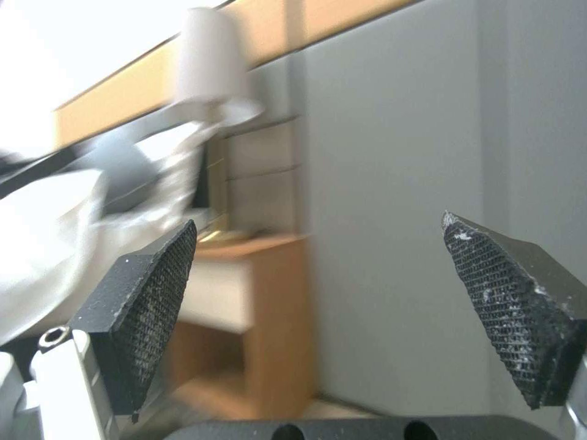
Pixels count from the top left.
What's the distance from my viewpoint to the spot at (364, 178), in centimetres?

75 centimetres, roughly.

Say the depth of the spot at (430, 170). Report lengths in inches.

26 inches or so.

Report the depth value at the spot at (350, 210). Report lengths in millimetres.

The camera is 793 millimetres from the spot at (350, 210).

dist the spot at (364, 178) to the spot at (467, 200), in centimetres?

Roughly 23 centimetres in a straight line.

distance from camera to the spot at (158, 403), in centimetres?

That's 98 centimetres.

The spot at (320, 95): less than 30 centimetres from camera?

No

